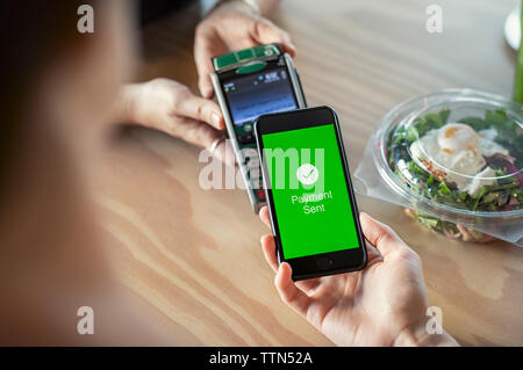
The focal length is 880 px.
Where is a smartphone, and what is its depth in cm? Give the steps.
Pixel: (310, 193)
Edge pixels: (292, 111), (329, 274)
Size in pixels = √((329 - 292)² + (274 - 111)²) = 167 px
Physical size ≈ 14.0 cm
Distance from the camera = focal length × physical size / size in pixels = 880 × 14.0 / 167 = 73.8 cm
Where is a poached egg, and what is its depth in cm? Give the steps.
Pixel: (458, 154)
Edge pixels: (414, 142), (494, 172)
Size in pixels = √((494 - 414)² + (172 - 142)²) = 85 px
Physical size ≈ 7.5 cm
Distance from the camera = focal length × physical size / size in pixels = 880 × 7.5 / 85 = 77.6 cm
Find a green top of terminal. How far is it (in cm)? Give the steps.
Pixel: (245, 56)
Edge pixels: (213, 64), (279, 48)
Size in pixels = √((279 - 213)² + (64 - 48)²) = 68 px
Physical size ≈ 6.5 cm
Distance from the camera = focal length × physical size / size in pixels = 880 × 6.5 / 68 = 84.1 cm
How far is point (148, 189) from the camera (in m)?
0.833
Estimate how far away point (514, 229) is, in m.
0.743
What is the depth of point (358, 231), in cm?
73.0
